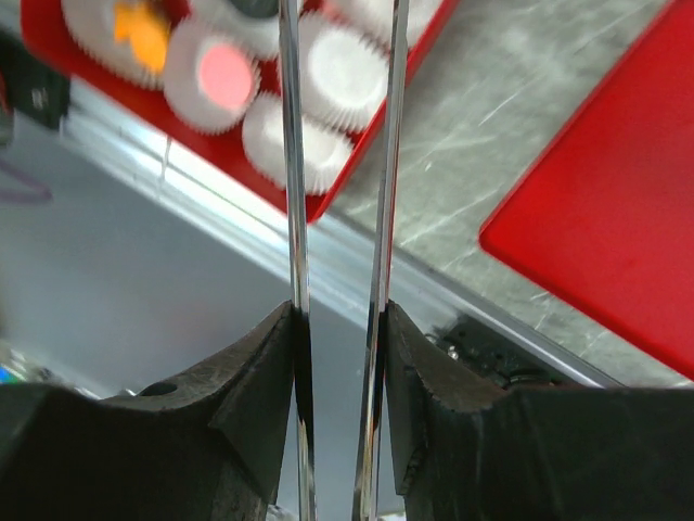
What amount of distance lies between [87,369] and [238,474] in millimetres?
678

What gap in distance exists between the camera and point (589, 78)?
0.268 meters

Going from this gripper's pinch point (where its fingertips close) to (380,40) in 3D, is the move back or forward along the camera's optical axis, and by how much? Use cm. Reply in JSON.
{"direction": "forward", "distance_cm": 12.4}

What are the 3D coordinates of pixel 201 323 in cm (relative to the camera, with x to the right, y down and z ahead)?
(-17.8, 7.6, 49.2)

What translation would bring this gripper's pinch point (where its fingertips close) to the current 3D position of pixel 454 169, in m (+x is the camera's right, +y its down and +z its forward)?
(0.081, -0.085, 0.173)

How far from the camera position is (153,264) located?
0.464 meters

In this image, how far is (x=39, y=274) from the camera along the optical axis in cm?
53.5

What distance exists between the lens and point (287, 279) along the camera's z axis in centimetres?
42.2

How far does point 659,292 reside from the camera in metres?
0.323

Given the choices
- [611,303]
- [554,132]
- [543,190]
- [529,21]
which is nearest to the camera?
[529,21]

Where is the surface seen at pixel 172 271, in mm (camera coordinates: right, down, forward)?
(-198, 15, 461)

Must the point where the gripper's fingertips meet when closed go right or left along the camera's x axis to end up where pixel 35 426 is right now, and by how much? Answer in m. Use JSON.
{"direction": "left", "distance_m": 0.019}

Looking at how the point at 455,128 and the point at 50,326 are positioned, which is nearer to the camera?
the point at 455,128

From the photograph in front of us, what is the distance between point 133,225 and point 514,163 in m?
0.374

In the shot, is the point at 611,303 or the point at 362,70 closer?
the point at 362,70

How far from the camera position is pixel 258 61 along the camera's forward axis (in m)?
0.307

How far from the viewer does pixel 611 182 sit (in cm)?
29.3

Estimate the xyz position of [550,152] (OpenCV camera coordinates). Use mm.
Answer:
(136, -74, 295)

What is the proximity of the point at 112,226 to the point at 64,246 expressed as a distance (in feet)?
0.303

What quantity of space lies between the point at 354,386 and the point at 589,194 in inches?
11.92

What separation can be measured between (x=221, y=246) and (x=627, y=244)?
0.352m

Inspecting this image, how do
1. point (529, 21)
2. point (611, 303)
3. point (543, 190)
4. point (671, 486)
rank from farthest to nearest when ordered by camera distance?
point (611, 303)
point (543, 190)
point (529, 21)
point (671, 486)

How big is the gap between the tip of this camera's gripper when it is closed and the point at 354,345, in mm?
299

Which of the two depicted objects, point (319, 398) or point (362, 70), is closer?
point (362, 70)

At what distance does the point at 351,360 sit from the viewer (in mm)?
451

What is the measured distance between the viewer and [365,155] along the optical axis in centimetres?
33.6
